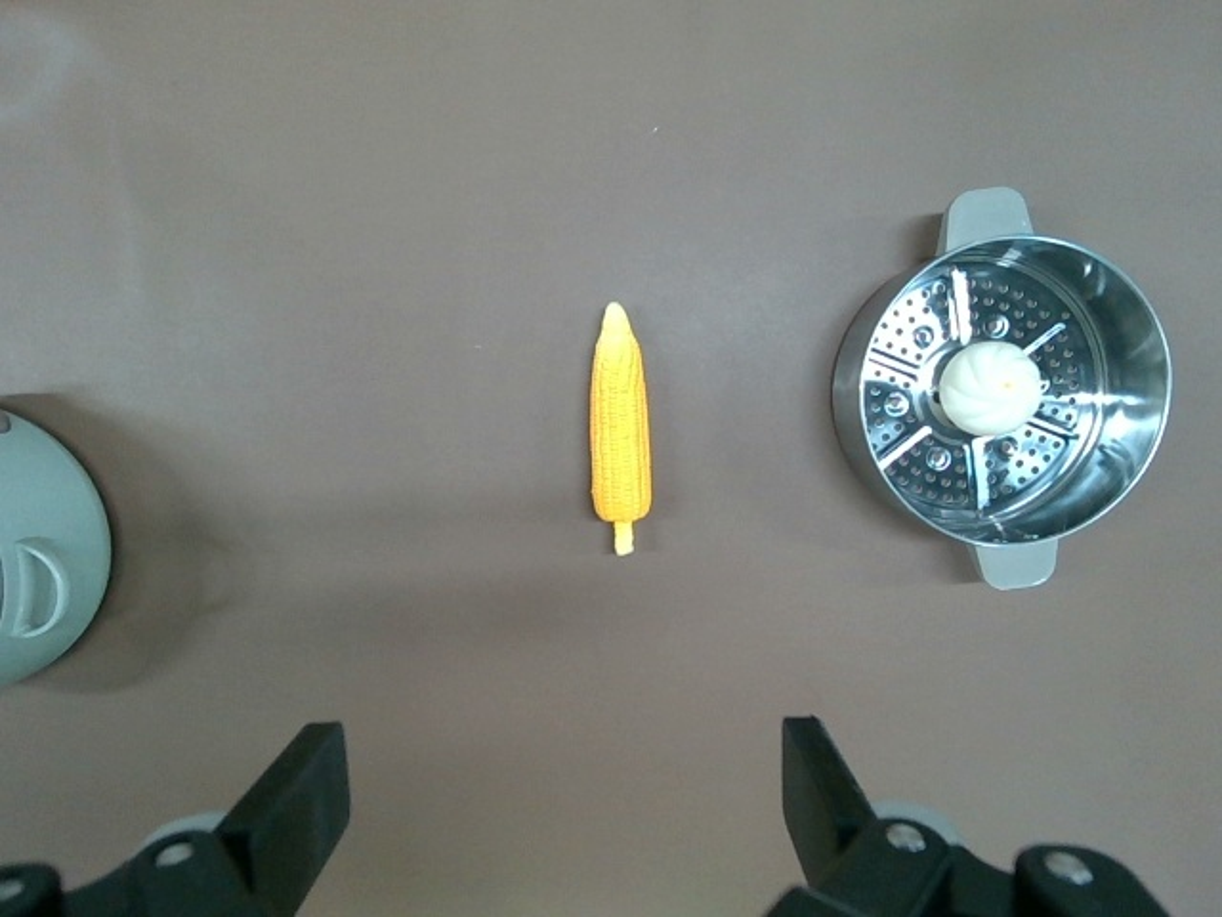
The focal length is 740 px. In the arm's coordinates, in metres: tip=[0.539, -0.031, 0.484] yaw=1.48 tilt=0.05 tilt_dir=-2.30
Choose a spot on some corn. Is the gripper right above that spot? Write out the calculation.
Corn: pixel (621, 488)
Where the gripper would land: (616, 488)
Offset right in the image ≈ 0.004 m
Offset up in the image ≈ 0.000 m
Image right, in the arm's axes = (cos(yaw), sin(yaw)) = (cos(1.48), sin(1.48)) = (0.091, 0.996)
Image up, in the arm's axes = (-sin(yaw), cos(yaw)) = (-0.996, 0.091)
Move = offset right · image right + offset up · image up = 0.004 · (0.091, 0.996) + 0.000 · (-0.996, 0.091) = (0.000, 0.004) m
Goal = tip + move = (0.539, -0.031) + (0.000, 0.004) = (0.539, -0.027) m
Distance to move = √(0.000² + 0.004²) = 0.004 m
Lined up (within 0.02 m)? 0.004 < 0.02, so yes
